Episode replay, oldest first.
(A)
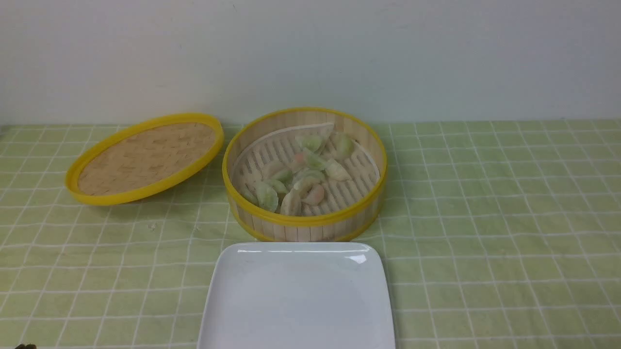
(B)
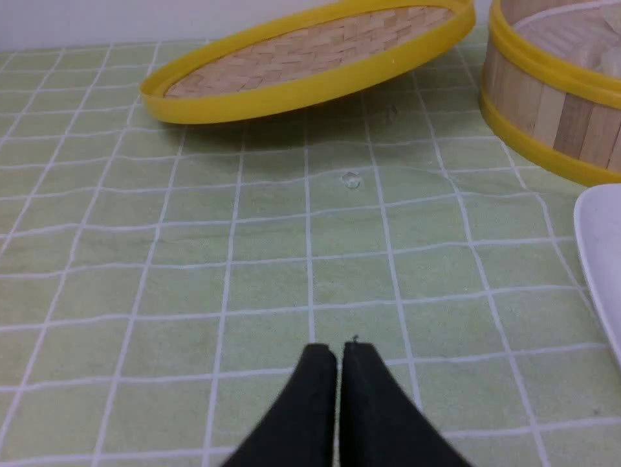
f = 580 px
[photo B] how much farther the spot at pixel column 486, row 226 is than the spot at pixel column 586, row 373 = 8.3 cm
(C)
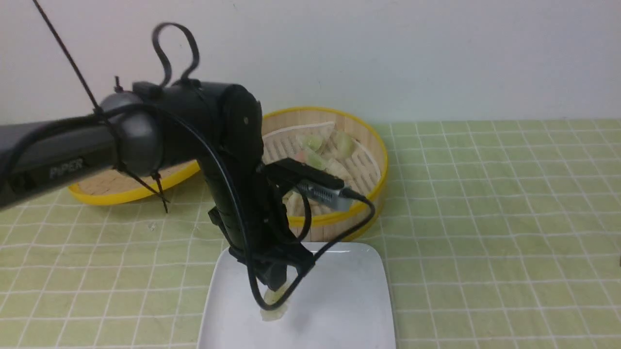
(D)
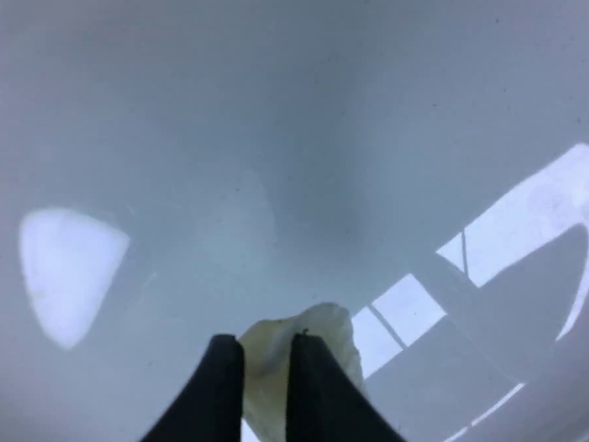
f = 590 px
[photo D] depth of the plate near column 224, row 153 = 16.9 cm
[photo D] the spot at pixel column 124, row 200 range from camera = 16.4 cm
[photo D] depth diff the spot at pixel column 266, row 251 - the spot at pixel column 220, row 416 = 9.7 cm
